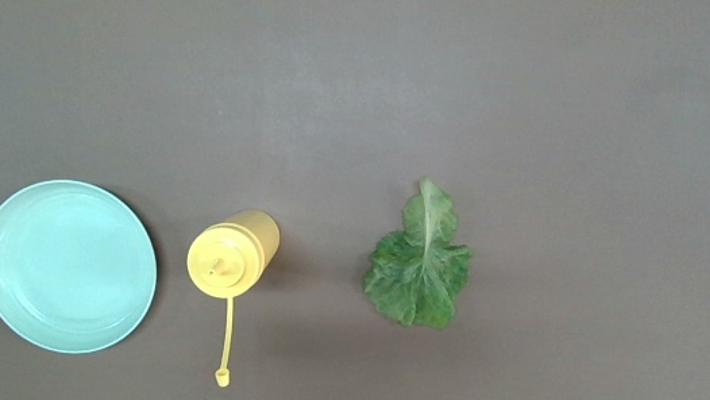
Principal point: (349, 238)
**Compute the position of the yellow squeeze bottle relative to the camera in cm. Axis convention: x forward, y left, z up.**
(43.3, 9.8, -1.4)

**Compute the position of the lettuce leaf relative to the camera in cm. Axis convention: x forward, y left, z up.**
(59.2, -7.6, -4.4)

